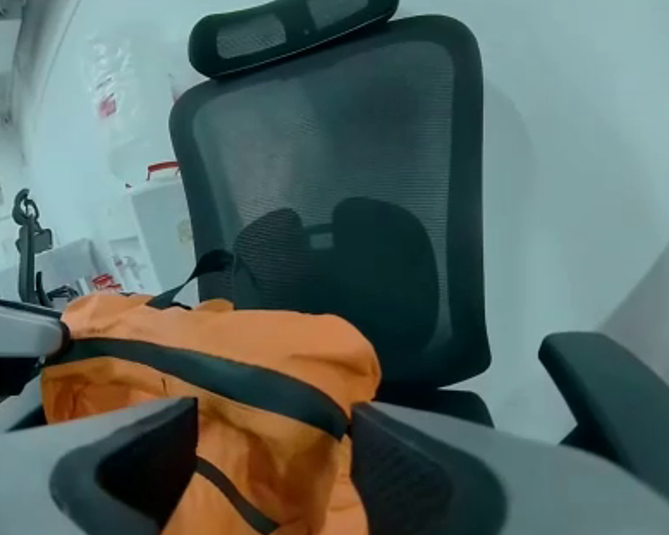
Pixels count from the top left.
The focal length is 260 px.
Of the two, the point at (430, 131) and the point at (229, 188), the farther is the point at (229, 188).
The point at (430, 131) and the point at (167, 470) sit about 432 millimetres from each other.
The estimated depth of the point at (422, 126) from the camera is 351 millimetres.
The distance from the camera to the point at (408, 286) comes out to 368 millimetres.
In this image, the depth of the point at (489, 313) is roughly 520 millimetres.
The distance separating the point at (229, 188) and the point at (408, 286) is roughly 332 millimetres.
